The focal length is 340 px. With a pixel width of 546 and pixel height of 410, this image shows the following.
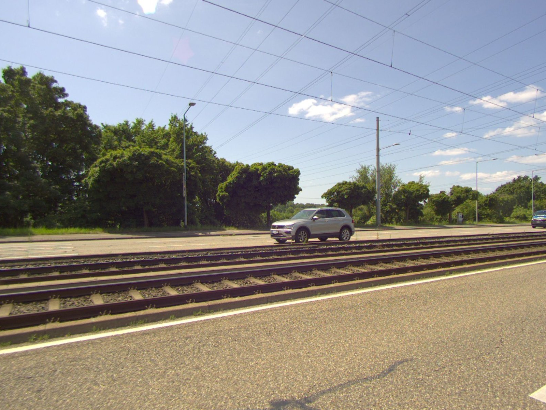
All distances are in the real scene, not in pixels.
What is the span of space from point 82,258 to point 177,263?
3.13 metres

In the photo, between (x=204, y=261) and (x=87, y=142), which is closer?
(x=204, y=261)

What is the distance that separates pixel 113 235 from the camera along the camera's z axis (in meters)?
19.3

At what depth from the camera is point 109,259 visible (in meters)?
9.76

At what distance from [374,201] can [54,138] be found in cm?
3095

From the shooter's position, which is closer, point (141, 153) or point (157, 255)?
point (157, 255)

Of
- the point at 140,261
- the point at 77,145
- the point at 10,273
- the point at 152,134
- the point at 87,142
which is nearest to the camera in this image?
the point at 10,273

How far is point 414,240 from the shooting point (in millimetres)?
16775

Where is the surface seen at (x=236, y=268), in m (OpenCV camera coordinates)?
(-0.94, 1.56, 8.57)

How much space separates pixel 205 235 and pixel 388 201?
2557 centimetres

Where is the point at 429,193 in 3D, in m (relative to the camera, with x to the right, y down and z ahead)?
(19.76, -1.38, 43.32)

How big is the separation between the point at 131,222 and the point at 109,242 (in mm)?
9112

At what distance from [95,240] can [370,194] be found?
27.6m

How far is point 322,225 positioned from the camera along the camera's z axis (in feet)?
52.7

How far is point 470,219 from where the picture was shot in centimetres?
4737

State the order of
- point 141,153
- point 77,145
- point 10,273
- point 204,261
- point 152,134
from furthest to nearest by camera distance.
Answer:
point 152,134 > point 77,145 > point 141,153 > point 204,261 > point 10,273

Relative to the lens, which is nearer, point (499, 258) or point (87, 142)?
point (499, 258)

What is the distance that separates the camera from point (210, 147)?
4446 cm

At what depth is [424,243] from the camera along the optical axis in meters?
14.6

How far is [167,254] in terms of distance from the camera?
10793mm

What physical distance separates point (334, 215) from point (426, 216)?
38157 millimetres

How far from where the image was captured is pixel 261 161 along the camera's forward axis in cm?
2776

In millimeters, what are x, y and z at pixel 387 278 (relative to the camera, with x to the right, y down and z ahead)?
(2335, 1456, 6976)
